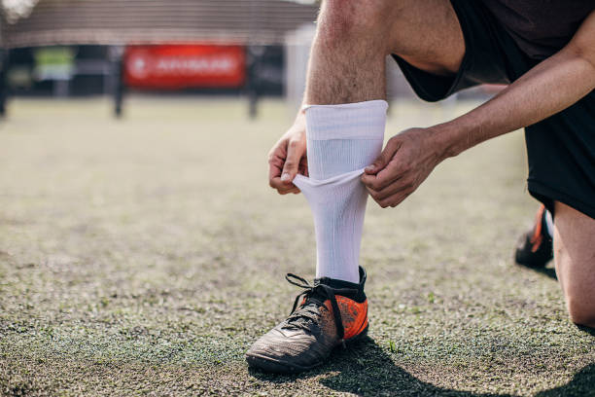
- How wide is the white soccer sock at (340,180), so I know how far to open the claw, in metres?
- approx. 0.101 m
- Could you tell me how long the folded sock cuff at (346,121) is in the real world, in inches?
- approx. 4.8 in
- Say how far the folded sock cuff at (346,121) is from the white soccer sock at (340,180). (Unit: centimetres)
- approx. 9.2 cm
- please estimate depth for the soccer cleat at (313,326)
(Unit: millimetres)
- approx. 1323 mm
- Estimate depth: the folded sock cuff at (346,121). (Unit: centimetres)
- approx. 132.1 cm
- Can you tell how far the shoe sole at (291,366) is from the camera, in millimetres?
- approx. 1263 mm
